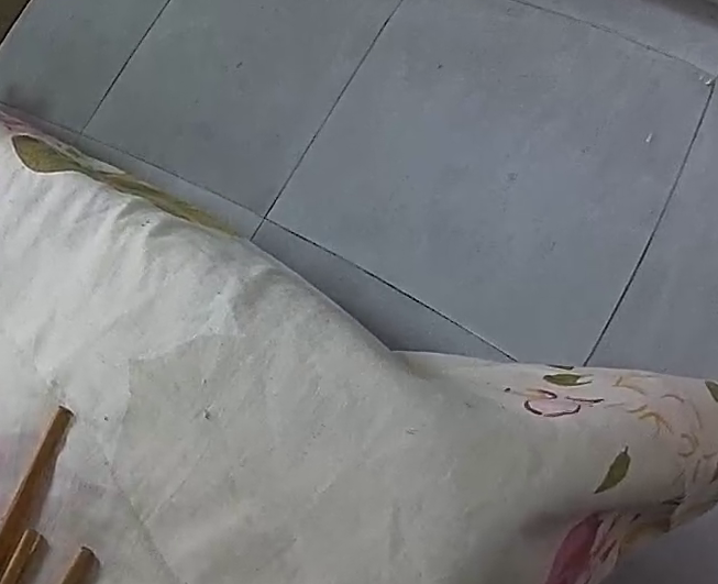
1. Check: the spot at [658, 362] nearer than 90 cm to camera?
yes
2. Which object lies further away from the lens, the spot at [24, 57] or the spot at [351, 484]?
the spot at [24, 57]
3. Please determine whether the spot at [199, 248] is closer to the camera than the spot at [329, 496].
no
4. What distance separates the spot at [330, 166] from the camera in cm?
about 59.6 cm
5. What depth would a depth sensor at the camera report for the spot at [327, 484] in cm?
about 16.4 cm
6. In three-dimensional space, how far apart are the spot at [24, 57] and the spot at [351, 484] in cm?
about 91.3 cm
